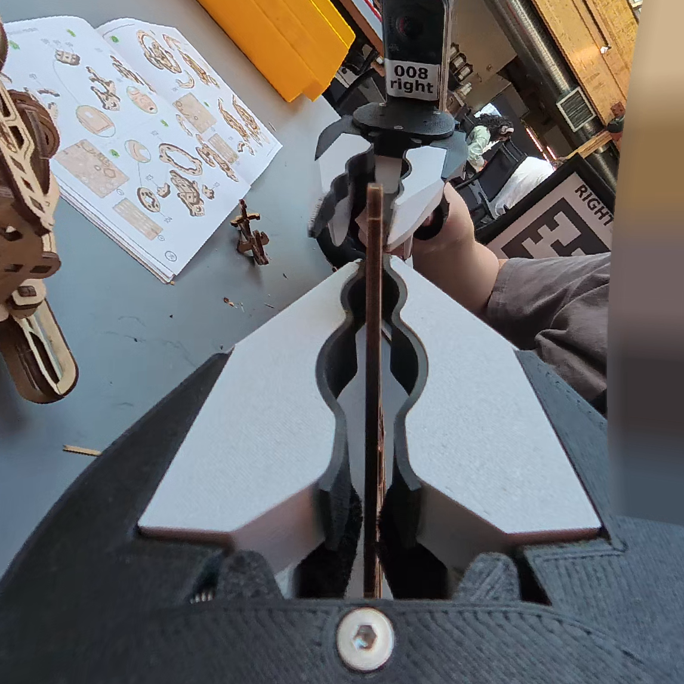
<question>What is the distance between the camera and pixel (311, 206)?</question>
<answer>~47.0 centimetres</answer>
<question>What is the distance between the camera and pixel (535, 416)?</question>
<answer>~8.0 centimetres</answer>
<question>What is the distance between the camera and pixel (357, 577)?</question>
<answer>~20.9 centimetres</answer>
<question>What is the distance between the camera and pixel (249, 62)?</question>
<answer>~56.4 centimetres</answer>
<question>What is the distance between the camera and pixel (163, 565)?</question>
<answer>~6.5 centimetres</answer>
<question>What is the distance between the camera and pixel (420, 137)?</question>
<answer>~30.9 centimetres</answer>
